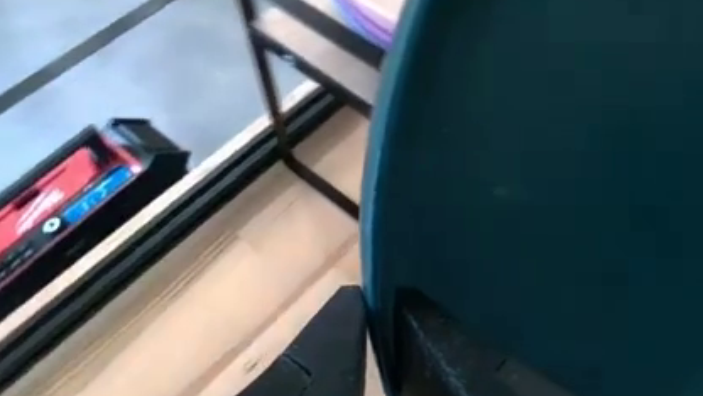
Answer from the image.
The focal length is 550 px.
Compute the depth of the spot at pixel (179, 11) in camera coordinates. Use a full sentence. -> Relative to the camera, the spot at pixel (179, 11) sits at a depth of 1859 mm.
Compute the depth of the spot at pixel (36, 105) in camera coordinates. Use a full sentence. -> Relative to the camera, the spot at pixel (36, 105) sits at a depth of 1640 mm.
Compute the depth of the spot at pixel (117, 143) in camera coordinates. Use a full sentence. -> Relative to the camera, the spot at pixel (117, 143) sits at a depth of 1027 mm.
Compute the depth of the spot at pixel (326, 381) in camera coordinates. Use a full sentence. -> Relative to the camera, the spot at pixel (326, 381) sits at a depth of 66 mm.
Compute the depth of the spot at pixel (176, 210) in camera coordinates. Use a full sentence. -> Relative to the camera, the spot at pixel (176, 210) sits at a depth of 400 mm.
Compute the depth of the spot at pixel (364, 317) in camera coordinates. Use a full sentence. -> Relative to the camera, the spot at pixel (364, 317) sits at a depth of 89 mm.
